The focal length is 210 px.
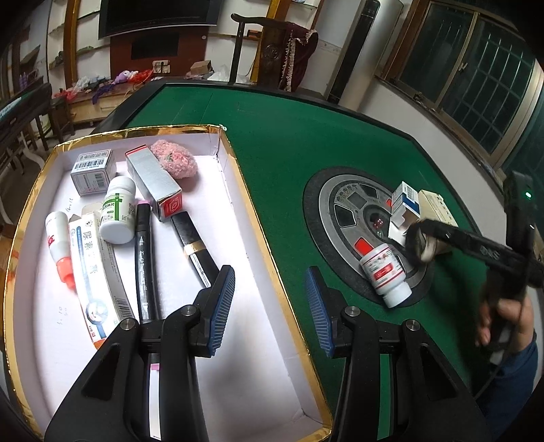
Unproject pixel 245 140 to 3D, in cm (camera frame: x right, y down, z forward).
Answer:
(-3.7, -12.7, 30.5)

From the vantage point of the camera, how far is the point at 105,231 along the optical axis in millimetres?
132

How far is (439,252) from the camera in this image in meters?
0.247

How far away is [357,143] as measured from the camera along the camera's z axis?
0.405 m

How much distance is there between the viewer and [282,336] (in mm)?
133

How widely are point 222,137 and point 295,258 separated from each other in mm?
162

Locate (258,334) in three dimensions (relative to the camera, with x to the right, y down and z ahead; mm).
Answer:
(-8, 86, 146)

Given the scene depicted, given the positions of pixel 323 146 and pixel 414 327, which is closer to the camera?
pixel 414 327

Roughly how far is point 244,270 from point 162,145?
0.516ft

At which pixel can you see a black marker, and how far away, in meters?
[144,258], 0.141 meters

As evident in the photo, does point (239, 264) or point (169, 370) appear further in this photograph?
point (239, 264)

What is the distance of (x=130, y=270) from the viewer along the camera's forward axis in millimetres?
144

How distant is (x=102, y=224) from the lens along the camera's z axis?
0.129 metres

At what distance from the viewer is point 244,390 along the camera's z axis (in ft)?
0.377

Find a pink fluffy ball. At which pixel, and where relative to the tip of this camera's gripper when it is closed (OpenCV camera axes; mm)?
(173, 159), offset (-95, -97, 56)

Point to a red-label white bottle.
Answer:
[386,273]

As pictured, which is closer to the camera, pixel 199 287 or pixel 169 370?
pixel 169 370

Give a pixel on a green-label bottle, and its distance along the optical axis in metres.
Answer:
[117, 210], 0.137 metres

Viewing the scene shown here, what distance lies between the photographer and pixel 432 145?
1073mm

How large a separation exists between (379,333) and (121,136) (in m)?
0.289

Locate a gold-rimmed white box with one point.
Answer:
(258,217)

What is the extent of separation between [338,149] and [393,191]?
0.126 m
